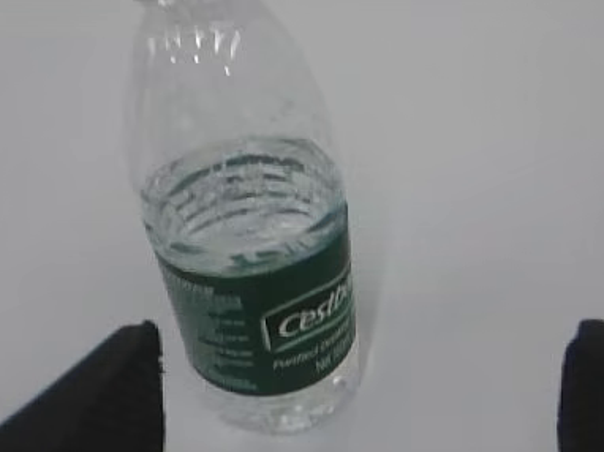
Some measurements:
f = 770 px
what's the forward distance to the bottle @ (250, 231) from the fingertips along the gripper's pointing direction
The bottle @ (250, 231) is 0.090 m ahead.

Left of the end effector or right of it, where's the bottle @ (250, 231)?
For the bottle @ (250, 231), it's left.

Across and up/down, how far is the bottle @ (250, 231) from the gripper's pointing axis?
Shift 0.028 m to the left and 0.026 m down.

